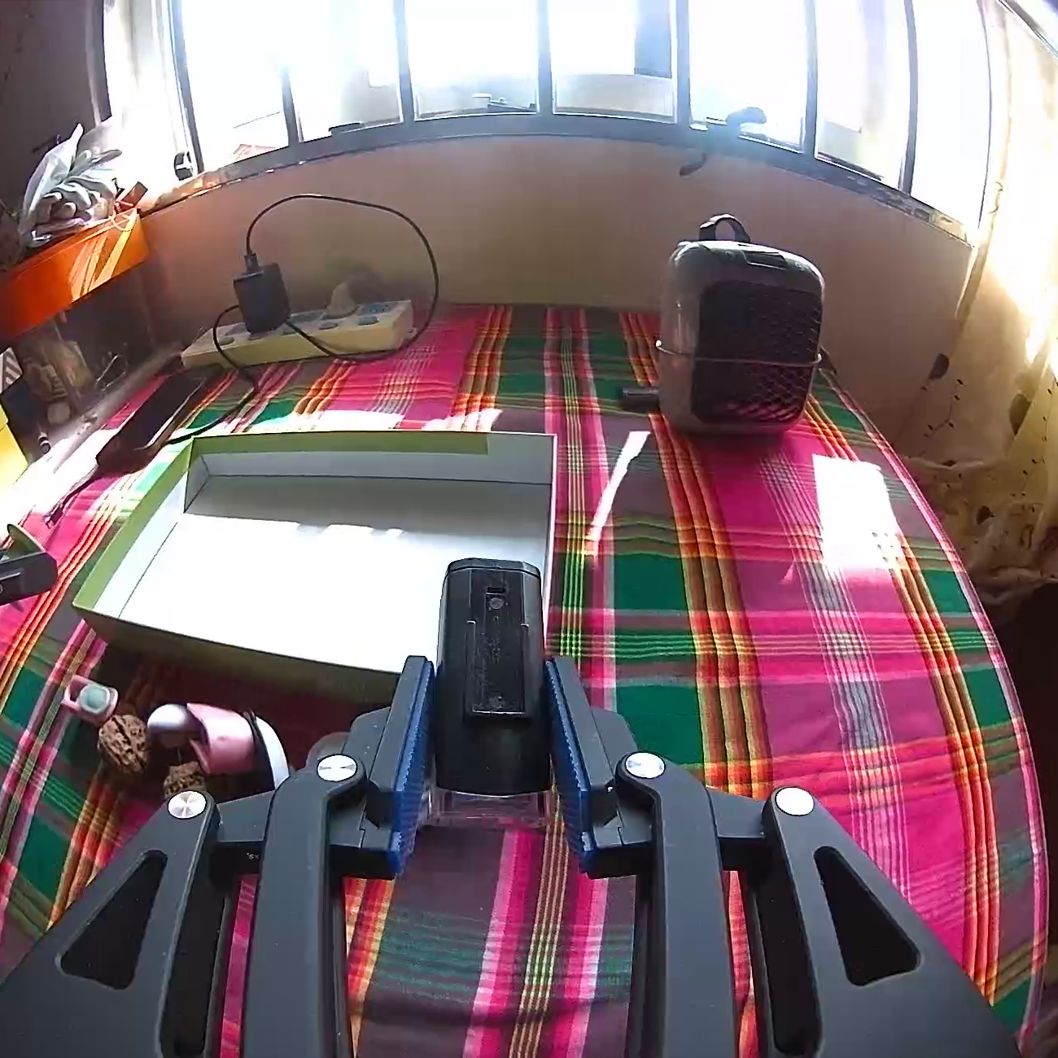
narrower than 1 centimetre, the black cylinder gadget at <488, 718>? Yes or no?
no

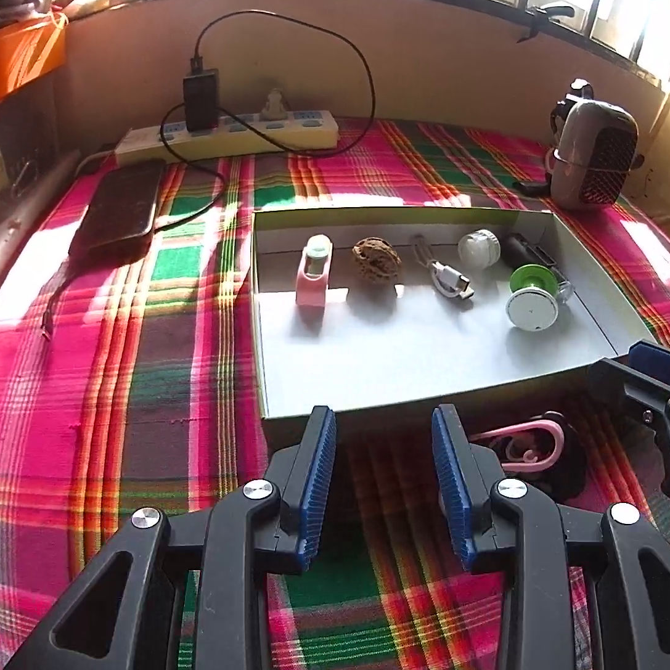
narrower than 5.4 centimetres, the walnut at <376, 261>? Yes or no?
yes

